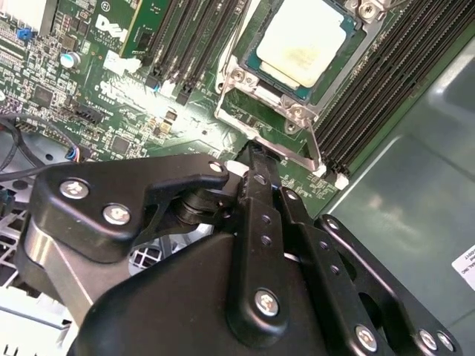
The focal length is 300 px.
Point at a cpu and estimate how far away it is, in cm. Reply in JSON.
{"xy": [302, 43], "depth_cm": 17.4}
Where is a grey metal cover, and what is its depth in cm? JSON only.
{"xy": [424, 178], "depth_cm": 16.7}
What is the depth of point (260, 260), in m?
0.074
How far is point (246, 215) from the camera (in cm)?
9.1
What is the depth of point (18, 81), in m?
0.192
